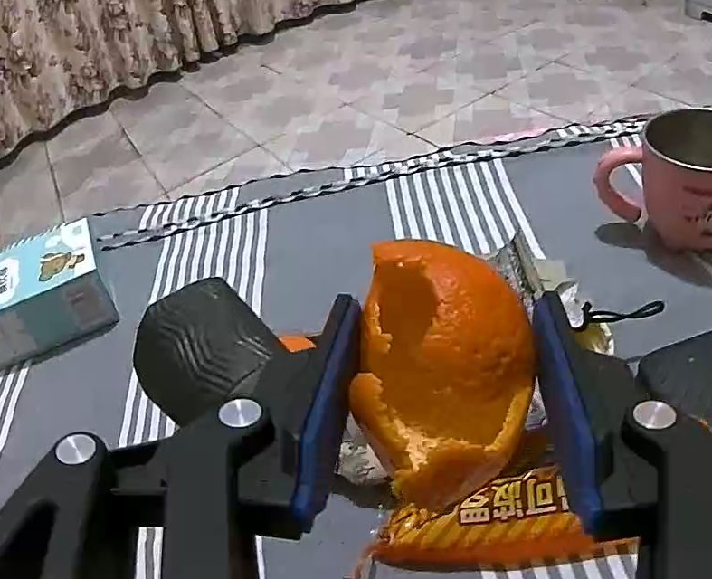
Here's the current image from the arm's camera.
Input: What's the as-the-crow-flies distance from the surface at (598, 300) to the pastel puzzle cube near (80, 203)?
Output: The camera can't see the pastel puzzle cube from here.
